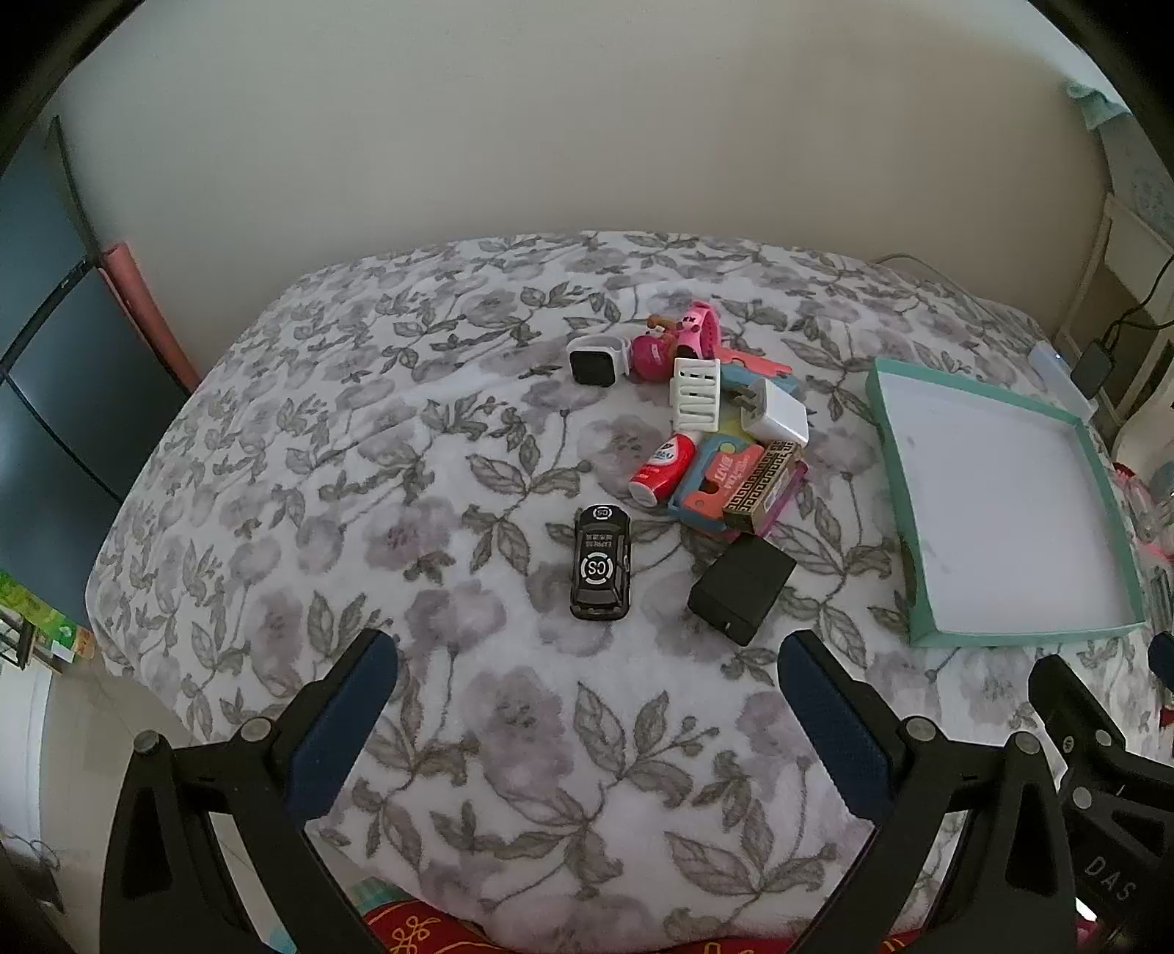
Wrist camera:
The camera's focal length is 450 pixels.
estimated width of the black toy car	3 centimeters.
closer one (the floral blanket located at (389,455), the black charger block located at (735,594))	The black charger block.
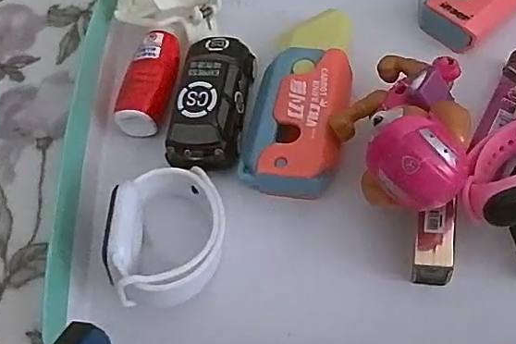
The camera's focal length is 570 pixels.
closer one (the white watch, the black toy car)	The white watch.
